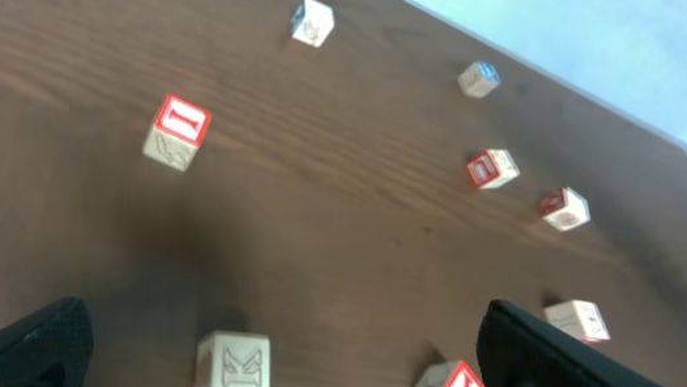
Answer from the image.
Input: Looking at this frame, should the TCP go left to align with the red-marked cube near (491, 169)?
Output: Nope
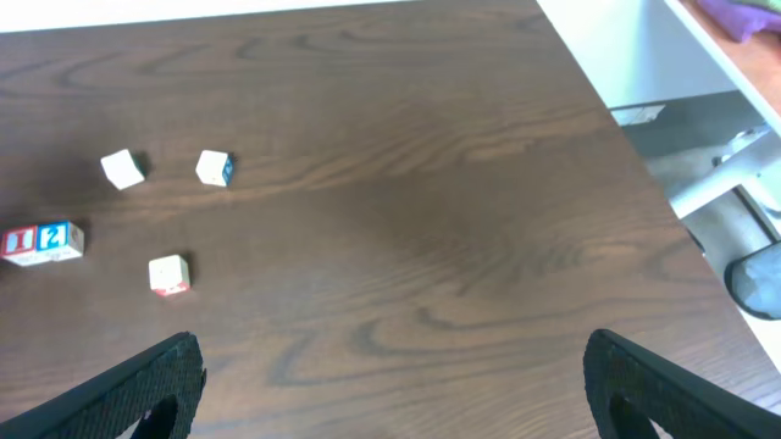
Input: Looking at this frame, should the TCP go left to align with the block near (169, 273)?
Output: Yep
